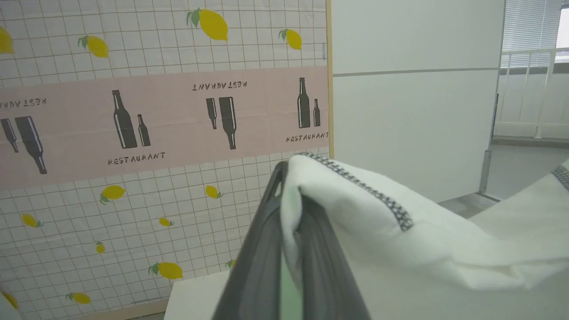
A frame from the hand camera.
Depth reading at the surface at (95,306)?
793 mm.
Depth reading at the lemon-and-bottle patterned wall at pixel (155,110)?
682 mm.
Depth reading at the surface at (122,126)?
668 mm.
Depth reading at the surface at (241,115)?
754 mm.
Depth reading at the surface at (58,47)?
574 mm.
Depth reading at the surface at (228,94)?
725 mm.
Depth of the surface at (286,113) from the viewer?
793 mm.
